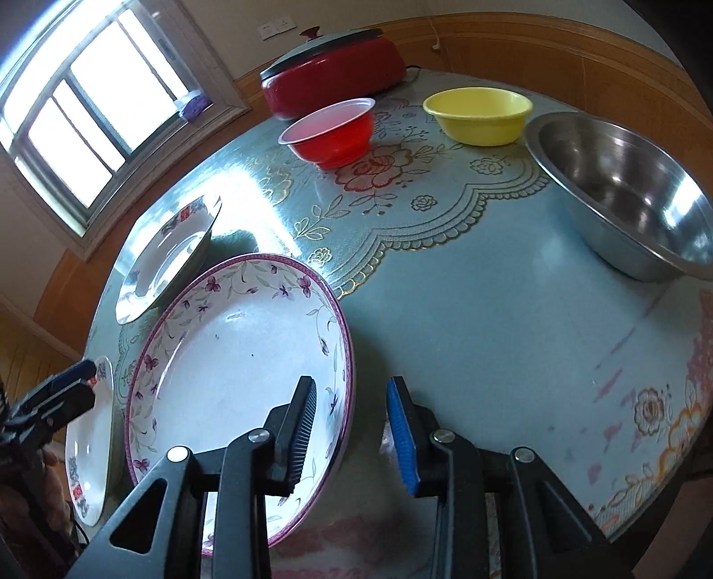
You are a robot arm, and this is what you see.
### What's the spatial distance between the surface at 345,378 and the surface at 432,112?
25.0 cm.

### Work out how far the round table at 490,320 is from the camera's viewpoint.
13.8 cm.

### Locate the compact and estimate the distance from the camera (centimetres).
This photo doesn't show any compact.

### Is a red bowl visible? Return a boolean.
True

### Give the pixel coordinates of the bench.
I don't see the bench anywhere in the frame.

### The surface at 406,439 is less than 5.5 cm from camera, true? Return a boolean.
False

